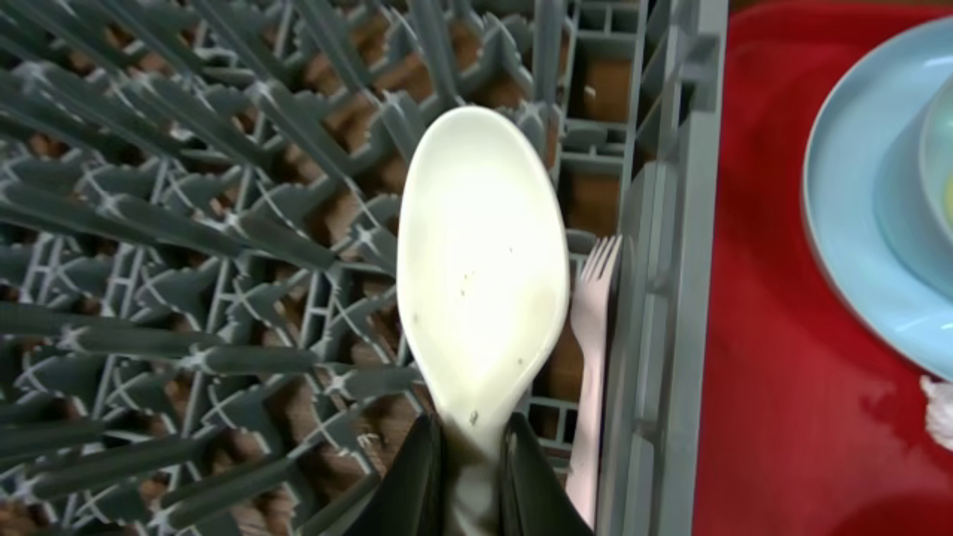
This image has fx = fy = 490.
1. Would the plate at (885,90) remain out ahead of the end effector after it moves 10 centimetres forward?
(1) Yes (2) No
(1)
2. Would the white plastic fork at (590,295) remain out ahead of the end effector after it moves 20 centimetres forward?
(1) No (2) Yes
(1)
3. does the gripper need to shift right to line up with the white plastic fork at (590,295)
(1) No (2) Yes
(2)
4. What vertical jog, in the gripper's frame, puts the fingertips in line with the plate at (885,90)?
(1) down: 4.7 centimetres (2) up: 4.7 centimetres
(2)
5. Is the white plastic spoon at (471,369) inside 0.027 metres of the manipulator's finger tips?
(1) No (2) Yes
(2)
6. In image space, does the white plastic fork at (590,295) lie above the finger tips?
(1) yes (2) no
(1)
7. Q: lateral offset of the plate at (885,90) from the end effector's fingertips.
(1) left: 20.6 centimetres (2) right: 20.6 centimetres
(2)
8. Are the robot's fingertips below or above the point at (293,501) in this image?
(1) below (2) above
(2)
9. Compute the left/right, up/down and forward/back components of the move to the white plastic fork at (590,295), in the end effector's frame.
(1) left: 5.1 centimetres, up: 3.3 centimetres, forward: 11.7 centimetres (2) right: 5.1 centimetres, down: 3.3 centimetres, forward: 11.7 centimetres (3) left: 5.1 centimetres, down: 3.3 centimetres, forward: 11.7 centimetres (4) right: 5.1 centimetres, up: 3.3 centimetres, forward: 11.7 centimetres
(2)
